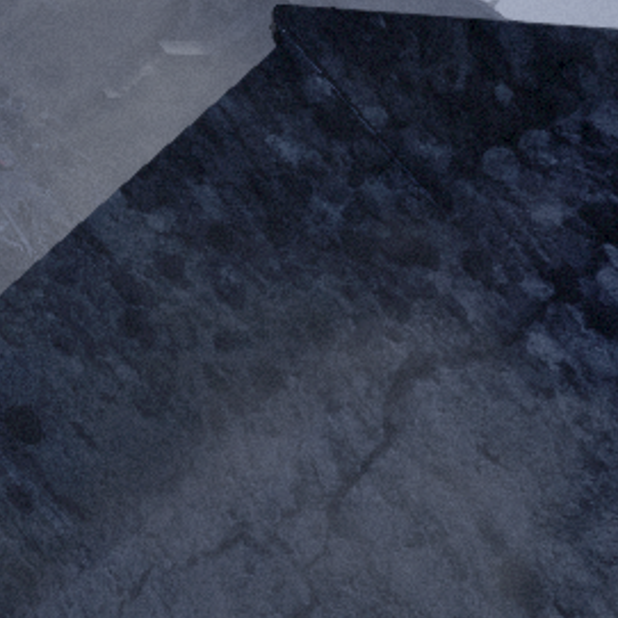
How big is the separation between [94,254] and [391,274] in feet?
4.83

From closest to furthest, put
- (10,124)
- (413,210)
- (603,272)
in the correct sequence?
(603,272) < (413,210) < (10,124)

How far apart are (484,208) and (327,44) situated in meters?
1.10

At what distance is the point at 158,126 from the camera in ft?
62.4

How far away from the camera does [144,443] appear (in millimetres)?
3860

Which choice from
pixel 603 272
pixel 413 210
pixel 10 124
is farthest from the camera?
pixel 10 124

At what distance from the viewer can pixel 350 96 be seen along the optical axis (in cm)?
348

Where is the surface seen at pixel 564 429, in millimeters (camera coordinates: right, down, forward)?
(1025, 453, 3338)

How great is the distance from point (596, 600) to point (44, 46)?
20.9m

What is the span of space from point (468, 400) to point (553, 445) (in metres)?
0.36

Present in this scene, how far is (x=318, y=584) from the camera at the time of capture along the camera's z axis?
3.50 metres

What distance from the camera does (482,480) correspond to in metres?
3.39

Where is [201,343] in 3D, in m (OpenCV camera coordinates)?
(-0.55, 0.15, 3.73)

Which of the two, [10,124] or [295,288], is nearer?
[295,288]

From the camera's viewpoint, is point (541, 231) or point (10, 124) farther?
point (10, 124)

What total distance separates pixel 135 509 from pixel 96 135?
52.8 ft

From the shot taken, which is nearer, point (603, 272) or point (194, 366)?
point (603, 272)

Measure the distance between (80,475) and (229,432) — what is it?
0.82 meters

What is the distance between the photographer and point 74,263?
3554 mm

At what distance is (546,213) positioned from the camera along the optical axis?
3.55 meters

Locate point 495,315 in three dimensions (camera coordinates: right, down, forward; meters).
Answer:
(0.82, 0.00, 3.52)

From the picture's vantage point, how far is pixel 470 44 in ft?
11.2

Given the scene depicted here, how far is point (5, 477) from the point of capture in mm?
3787
